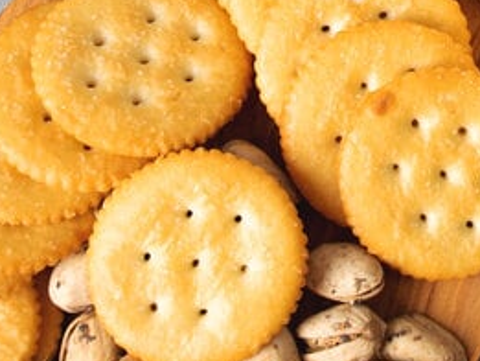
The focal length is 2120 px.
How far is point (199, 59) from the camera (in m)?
0.454
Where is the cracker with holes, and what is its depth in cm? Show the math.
Pixel: (195, 260)
Opposite edges: (133, 354), (260, 168)
Span in the image = √((260 - 133)² + (354 - 168)²) = 225 px
Actual span ≈ 4.6 cm
Depth = focal length · actual span / span in the image = 2120 · 4.6 / 225 = 43.3 cm
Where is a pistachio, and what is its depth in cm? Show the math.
Pixel: (341, 336)
Opposite edges: (304, 345), (383, 326)
Span in the image = √((383 - 304)² + (345 - 326)²) = 81 px
Actual span ≈ 1.7 cm
Depth = focal length · actual span / span in the image = 2120 · 1.7 / 81 = 44.5 cm
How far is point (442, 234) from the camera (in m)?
0.442
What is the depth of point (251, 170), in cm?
44.1
